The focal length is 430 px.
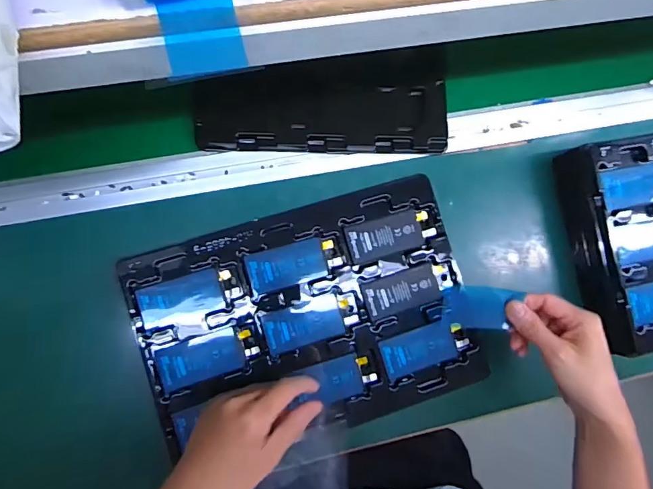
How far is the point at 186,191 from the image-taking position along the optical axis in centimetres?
46.0

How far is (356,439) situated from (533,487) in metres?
0.472

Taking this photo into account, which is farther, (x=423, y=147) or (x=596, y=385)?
(x=423, y=147)

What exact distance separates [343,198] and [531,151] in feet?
0.799

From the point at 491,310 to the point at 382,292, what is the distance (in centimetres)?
11.6

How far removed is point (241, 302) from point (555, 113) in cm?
43.2

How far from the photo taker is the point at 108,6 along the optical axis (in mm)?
234

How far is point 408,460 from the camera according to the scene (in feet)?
1.602

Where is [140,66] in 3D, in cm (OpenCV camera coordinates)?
(-11.3, -10.8, 26.2)

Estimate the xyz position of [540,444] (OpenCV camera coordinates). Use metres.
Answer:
(0.363, 0.340, 0.731)

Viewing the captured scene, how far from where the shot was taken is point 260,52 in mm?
291

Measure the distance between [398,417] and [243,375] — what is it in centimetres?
17.6

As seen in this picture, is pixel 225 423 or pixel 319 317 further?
pixel 319 317

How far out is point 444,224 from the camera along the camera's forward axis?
1.598 ft

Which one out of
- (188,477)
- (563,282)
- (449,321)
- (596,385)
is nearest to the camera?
(188,477)

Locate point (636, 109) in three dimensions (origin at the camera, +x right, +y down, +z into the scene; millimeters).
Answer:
(380, -165, 535)

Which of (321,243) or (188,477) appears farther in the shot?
(321,243)

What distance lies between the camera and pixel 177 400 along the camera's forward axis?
412 mm

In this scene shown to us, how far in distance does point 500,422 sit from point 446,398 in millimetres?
369

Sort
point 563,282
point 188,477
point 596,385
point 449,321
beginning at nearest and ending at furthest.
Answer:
point 188,477
point 596,385
point 449,321
point 563,282

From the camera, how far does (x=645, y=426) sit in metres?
1.370

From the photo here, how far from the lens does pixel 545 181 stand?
1.700 ft

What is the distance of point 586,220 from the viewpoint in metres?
0.484
